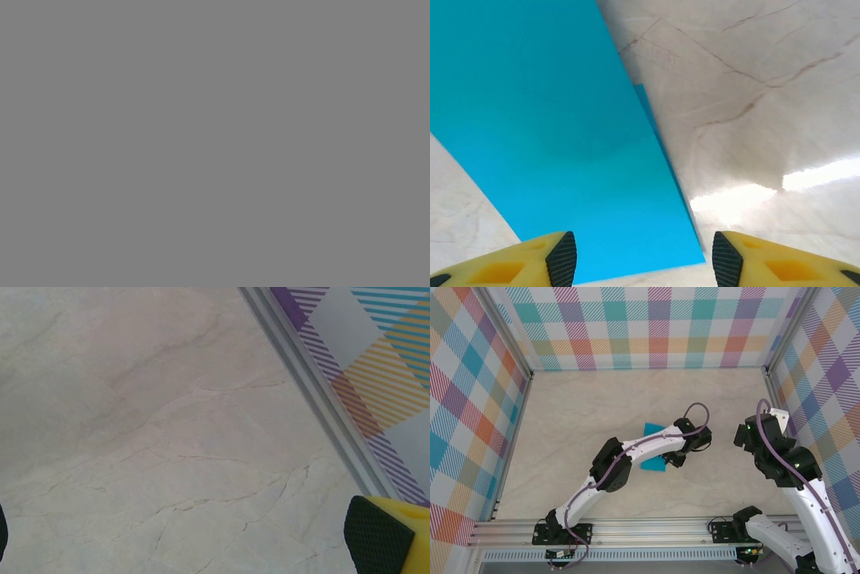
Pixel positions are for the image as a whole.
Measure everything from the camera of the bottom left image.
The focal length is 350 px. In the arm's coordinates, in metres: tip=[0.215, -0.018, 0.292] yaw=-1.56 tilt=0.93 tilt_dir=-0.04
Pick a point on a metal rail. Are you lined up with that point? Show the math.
Metal rail: pixel (281, 329)
Spot straight below the gripper: (157, 548)
Offset right in the image ≈ 0.173 m
Offset up in the image ≈ 0.279 m
Image right, in the arm's axes = (cos(yaw), sin(yaw)) = (cos(-1.56), sin(-1.56)) = (0.011, -1.000)
Image up, in the arm's axes = (-sin(yaw), cos(yaw)) = (1.000, 0.011)
Move = offset right × image right + offset up × image up = 0.173 × (0.011, -1.000) + 0.279 × (1.000, 0.011) = (0.281, -0.170) m
Goal = tip + move = (0.215, -0.018) + (0.281, -0.170) = (0.496, -0.188) m
Length of the move = √(0.281² + (-0.170)²) = 0.328 m
Lined up (within 0.02 m)? 0.328 ≥ 0.02, so no
